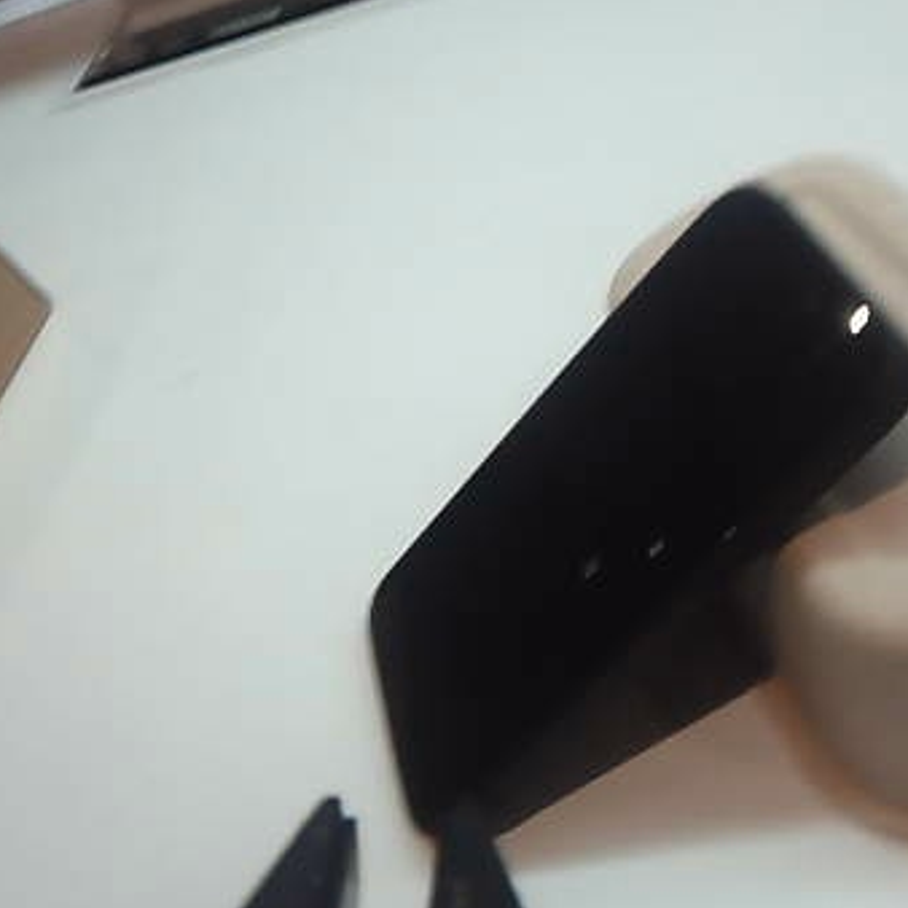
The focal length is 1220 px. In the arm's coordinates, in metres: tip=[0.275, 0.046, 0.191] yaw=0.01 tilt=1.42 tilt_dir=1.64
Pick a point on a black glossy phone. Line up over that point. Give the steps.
Black glossy phone: pixel (557, 624)
Where the gripper would land: below the image
Offset right in the image ≈ -0.034 m
Offset up in the image ≈ 0.124 m
Image right, in the arm's axes = (cos(yaw), sin(yaw)) = (cos(0.01), sin(0.01)) = (1.000, 0.010)
Image up, in the arm's axes = (-sin(yaw), cos(yaw)) = (-0.010, 1.000)
Move = offset right × image right + offset up × image up = -0.034 × (1.000, 0.010) + 0.124 × (-0.010, 1.000) = (-0.035, 0.124) m
Goal = tip + move = (0.275, 0.046) + (-0.035, 0.124) = (0.240, 0.170) m
Length of the move = √((-0.035)² + 0.124²) = 0.129 m
Lined up already (within 0.02 m)? 0.129 ≥ 0.02, so no
